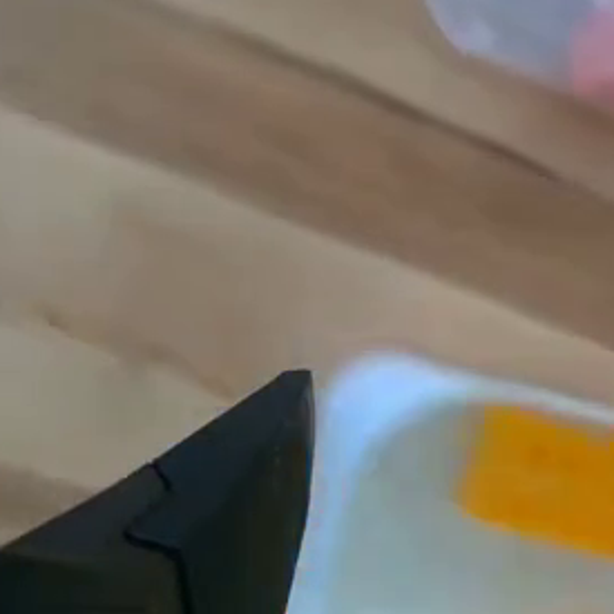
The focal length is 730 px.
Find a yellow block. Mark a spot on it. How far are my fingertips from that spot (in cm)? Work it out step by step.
Where the fingertips would meet: pixel (480, 397), depth ~ 10.9 cm
Yellow block: pixel (545, 485), depth ~ 22.7 cm
Forward = object depth - fingertip depth = 22.7 - 10.9 = 11.8 cm
Right of the fingertips ~ 3.2 cm
Down from the fingertips ~ 4.8 cm
Straight-line distance = sqrt(forward**2 + right**2 + down**2) = sqrt(11.8**2 + 3.2**2 + 4.8**2) = 13.1 cm
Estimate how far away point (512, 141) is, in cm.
22.0
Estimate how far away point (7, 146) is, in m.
0.185
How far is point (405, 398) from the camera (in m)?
0.215
